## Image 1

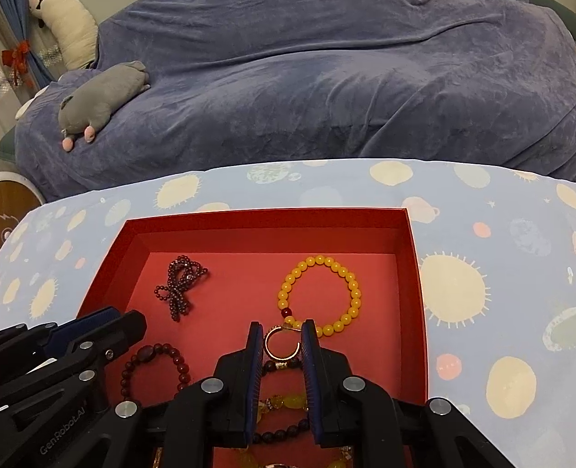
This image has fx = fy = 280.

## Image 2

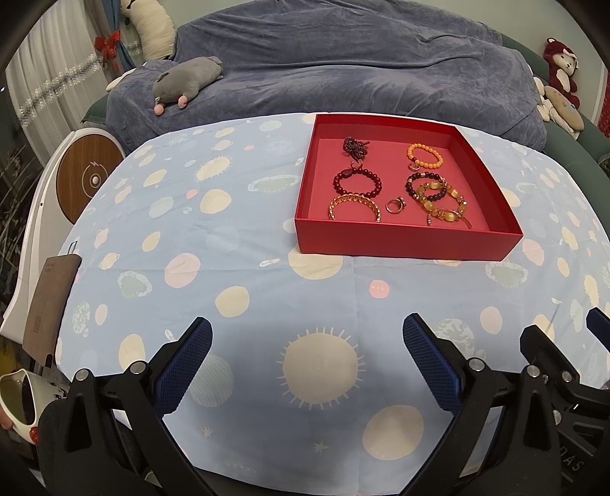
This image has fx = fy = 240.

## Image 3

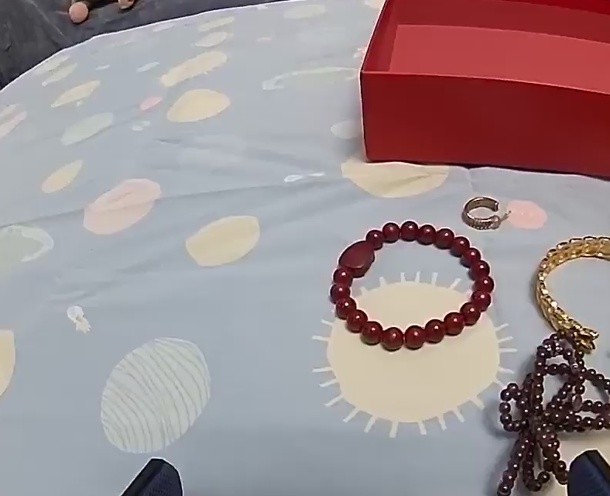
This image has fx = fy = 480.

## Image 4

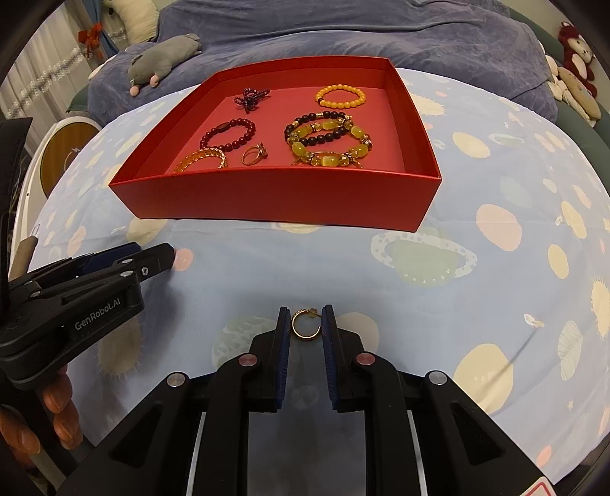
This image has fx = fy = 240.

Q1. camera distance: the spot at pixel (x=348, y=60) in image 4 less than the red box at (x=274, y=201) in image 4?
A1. No

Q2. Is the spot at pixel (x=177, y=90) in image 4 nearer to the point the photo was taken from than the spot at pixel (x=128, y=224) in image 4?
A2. No

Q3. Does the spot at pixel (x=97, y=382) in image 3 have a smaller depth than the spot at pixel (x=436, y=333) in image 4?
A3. No

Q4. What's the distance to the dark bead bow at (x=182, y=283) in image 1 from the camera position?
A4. 22.5 cm

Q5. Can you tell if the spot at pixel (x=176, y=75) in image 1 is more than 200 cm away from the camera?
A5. No

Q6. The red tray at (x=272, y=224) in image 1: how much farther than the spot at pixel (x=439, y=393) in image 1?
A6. 7.5 cm

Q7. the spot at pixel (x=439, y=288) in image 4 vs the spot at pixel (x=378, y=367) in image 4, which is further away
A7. The spot at pixel (x=439, y=288) in image 4

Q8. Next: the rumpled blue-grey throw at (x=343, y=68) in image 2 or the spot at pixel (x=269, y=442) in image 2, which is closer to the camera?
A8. The spot at pixel (x=269, y=442) in image 2

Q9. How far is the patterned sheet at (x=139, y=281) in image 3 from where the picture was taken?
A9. 21.1 cm

